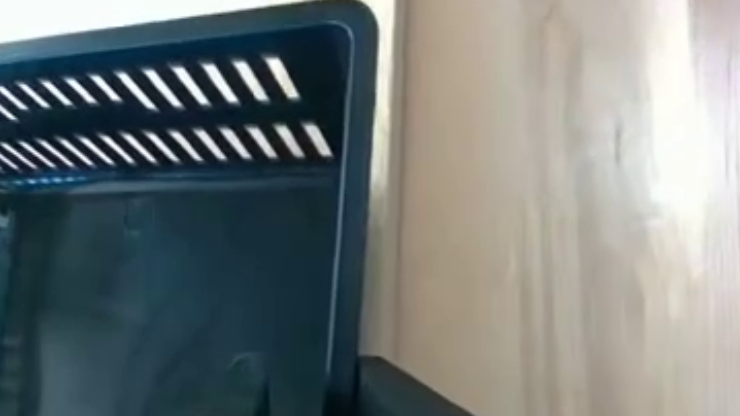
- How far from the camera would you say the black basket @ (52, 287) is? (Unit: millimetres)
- Close to 194 millimetres.
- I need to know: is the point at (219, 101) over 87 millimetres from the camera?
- yes
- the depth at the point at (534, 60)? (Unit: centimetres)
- Its depth is about 22 centimetres.
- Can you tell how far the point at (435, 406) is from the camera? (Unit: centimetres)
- About 8 centimetres from the camera.
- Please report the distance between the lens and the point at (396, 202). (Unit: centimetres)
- Roughly 21 centimetres from the viewpoint.
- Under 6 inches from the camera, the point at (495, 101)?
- no
